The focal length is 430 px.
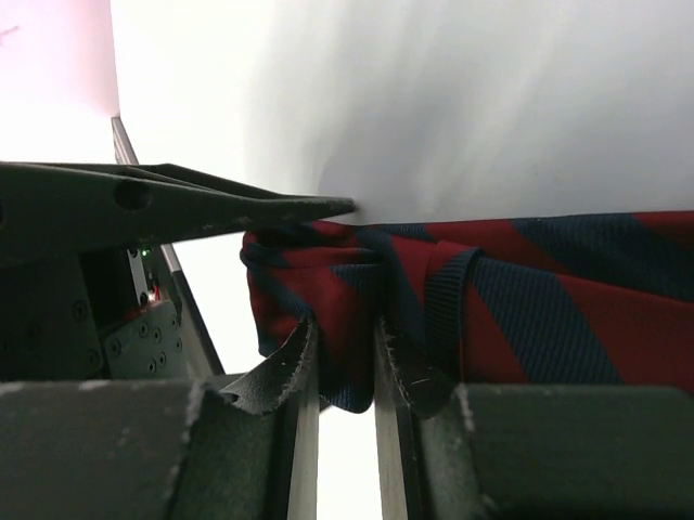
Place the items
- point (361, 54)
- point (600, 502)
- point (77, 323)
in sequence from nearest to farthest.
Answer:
point (600, 502) < point (77, 323) < point (361, 54)

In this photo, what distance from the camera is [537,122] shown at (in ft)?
0.355

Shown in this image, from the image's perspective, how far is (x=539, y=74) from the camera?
105mm

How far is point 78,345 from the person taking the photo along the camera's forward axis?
0.420 ft

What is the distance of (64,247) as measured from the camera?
10.5cm

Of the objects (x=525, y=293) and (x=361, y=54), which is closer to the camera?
(x=525, y=293)

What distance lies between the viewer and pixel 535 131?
0.358 feet

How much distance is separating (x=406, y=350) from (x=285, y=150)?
0.147 metres

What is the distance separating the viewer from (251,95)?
244mm

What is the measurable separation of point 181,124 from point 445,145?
297mm

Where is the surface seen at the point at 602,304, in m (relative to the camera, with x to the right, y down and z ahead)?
(0.056, 0.010, 0.094)

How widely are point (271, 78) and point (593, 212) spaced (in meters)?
0.175

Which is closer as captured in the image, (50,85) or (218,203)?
(218,203)

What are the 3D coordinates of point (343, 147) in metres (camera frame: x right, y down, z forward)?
(-0.003, -0.047, 0.180)

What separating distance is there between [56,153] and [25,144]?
4.0 centimetres

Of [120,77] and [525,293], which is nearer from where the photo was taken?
[525,293]

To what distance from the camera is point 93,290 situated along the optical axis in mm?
139

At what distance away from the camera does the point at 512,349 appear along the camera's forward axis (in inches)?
4.35

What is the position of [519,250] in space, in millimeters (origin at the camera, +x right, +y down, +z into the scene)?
(45, -2, 112)

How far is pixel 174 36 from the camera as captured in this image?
0.341 meters

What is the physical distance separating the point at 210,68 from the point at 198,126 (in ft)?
0.178

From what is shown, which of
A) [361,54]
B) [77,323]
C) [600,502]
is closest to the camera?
[600,502]
